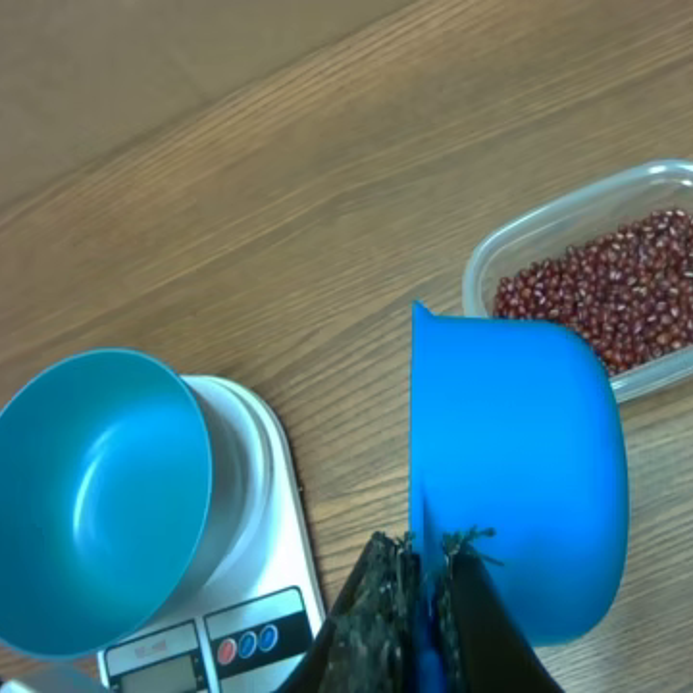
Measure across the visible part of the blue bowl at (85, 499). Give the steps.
Real span ≈ 16.8 cm
Opposite edges: (25, 654), (144, 355)
Span in the image = √((144 - 25)² + (654 - 355)²) = 322 px
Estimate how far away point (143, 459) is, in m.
0.415
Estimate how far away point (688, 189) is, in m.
0.353
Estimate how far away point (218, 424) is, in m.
0.358
